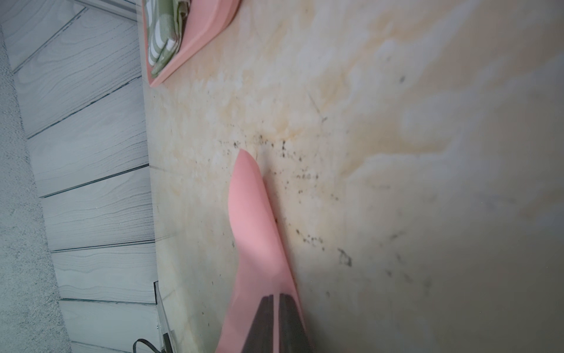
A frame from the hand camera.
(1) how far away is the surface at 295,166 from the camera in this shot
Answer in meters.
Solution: About 0.086m
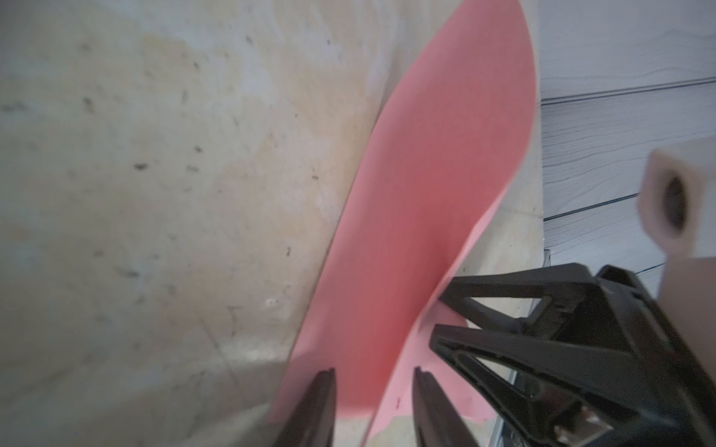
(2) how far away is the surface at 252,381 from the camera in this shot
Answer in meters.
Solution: About 0.075m
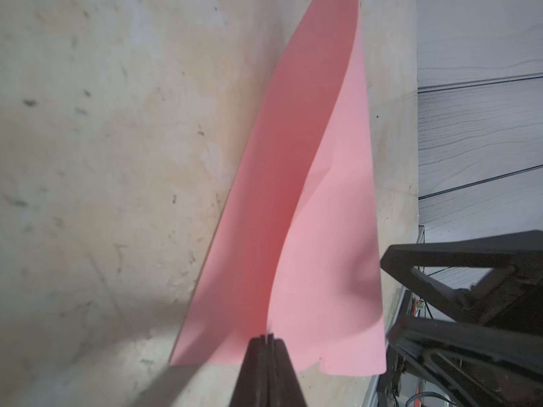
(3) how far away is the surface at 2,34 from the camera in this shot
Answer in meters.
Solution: About 0.048m
